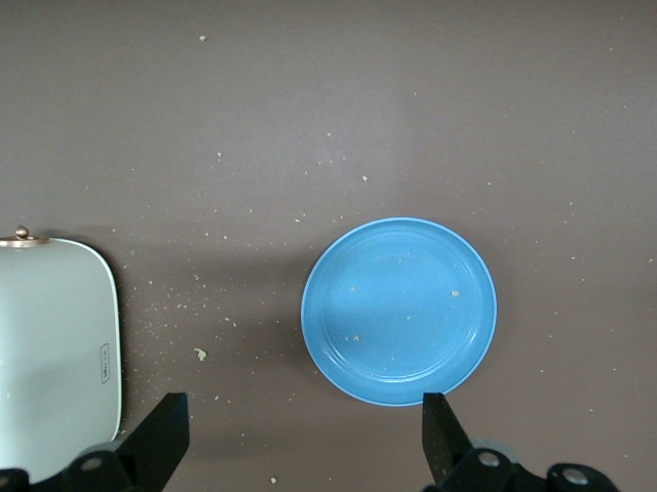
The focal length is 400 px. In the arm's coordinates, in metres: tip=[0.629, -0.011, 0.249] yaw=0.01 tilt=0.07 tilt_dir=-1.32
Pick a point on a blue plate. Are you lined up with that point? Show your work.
Blue plate: at (400, 304)
Spot straight below the gripper: (317, 276)
Error right in the picture ≈ 0.087 m
Error up in the picture ≈ -0.036 m
Picture right, in the arm's axes = (cos(yaw), sin(yaw)) = (cos(0.01), sin(0.01)) = (1.000, 0.010)
Picture up, in the arm's axes = (-sin(yaw), cos(yaw)) = (-0.010, 1.000)
Move = error right · picture right + error up · picture up = 0.087 · (1.000, 0.010) + (-0.036) · (-0.010, 1.000) = (0.087, -0.035) m
Target = tip + move = (0.629, -0.011) + (0.087, -0.035) = (0.716, -0.046) m
Distance to move = √(0.087² + (-0.035)²) = 0.094 m
Lined up (within 0.02 m)? 0.094 ≥ 0.02, so no
